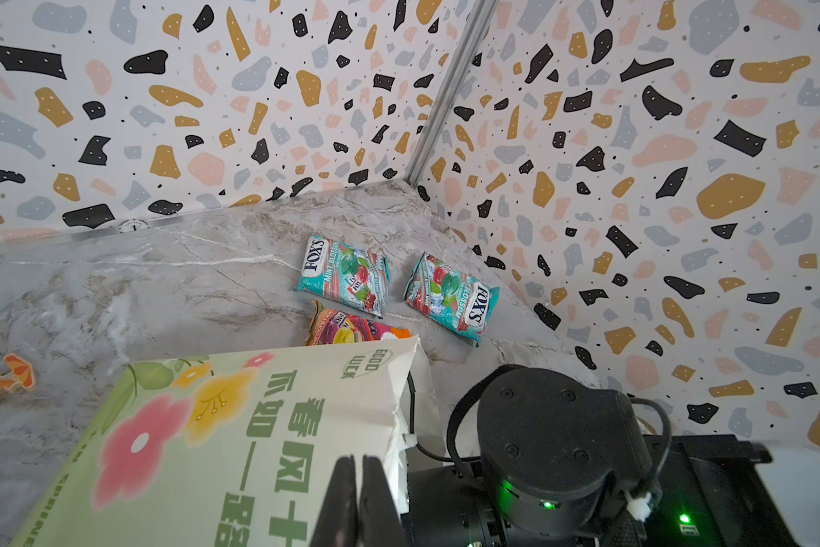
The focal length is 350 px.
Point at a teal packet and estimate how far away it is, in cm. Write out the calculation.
Pixel: (443, 293)
Edges: (411, 279), (489, 317)
Size in pixels = √((489 − 411)² + (317 − 279)²) = 87 px
True size ≈ 14.3 cm
Distance = focal length × true size / size in pixels = 350 × 14.3 / 87 = 57.5 cm
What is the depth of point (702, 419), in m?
0.576
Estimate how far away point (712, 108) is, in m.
0.486
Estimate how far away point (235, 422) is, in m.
0.199
